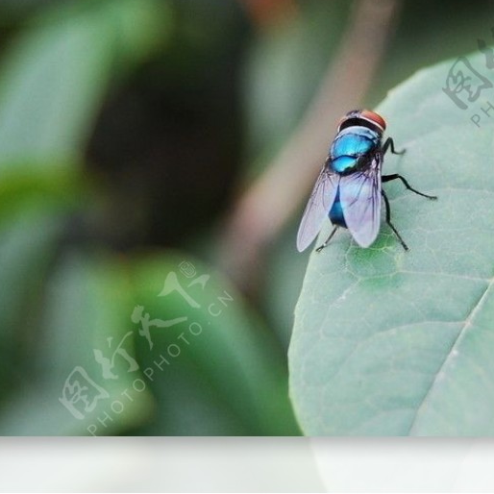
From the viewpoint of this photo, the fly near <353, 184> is 0.122 m away.
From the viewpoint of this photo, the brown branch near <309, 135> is 0.148 m away.
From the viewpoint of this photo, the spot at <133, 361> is 0.136 m away.
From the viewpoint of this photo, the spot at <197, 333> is 0.136 m away.
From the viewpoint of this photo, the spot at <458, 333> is 0.111 m away.
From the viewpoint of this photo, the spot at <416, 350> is 0.112 m away.
